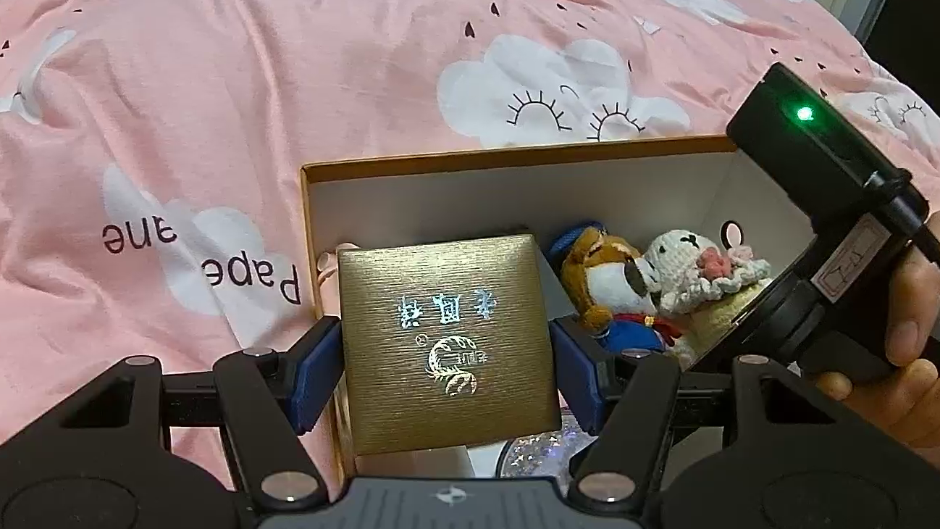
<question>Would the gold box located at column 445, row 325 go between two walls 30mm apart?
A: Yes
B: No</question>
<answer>B</answer>
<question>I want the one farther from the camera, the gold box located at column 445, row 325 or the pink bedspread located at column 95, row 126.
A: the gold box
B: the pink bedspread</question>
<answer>B</answer>
